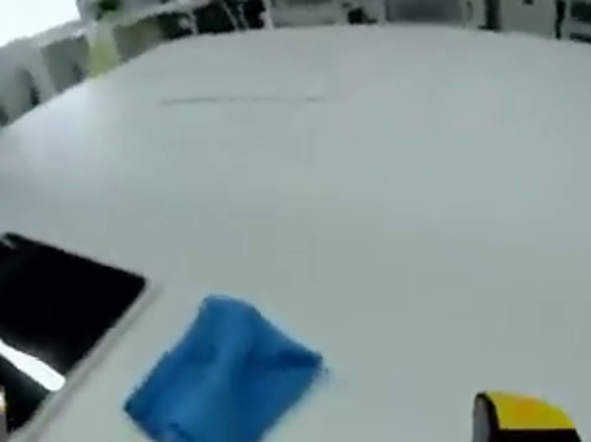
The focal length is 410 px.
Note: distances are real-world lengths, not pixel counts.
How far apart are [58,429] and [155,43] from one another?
15.475 feet

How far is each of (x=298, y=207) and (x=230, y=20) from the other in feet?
13.909

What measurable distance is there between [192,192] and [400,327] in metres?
0.245

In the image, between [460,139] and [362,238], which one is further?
[460,139]

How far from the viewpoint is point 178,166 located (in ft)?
1.452

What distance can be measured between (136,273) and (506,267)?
0.271 m

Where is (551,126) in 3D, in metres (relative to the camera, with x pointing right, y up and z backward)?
(0.328, 0.113, -0.431)

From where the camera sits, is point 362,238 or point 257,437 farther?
point 362,238

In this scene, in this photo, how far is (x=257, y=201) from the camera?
1.187 ft

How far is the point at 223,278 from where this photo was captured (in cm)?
28.5

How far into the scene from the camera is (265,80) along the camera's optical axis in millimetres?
688

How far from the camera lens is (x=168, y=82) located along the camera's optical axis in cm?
79.4

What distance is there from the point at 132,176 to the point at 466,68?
1.884ft

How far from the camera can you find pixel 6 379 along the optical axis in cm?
20.3

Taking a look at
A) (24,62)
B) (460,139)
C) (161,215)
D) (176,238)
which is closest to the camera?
(176,238)

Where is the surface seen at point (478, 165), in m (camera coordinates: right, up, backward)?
(0.183, 0.053, -0.375)

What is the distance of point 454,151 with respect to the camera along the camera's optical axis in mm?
400

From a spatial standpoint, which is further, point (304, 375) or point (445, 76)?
point (445, 76)

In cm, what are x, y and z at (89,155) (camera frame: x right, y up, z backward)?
(-28.7, 9.4, -51.7)

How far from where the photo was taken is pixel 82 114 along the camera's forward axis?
0.706 m

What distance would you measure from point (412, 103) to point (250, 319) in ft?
1.350

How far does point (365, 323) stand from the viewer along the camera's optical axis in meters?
0.240

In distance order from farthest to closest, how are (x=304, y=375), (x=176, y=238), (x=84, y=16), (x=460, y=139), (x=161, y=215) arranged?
(x=84, y=16) → (x=460, y=139) → (x=161, y=215) → (x=176, y=238) → (x=304, y=375)
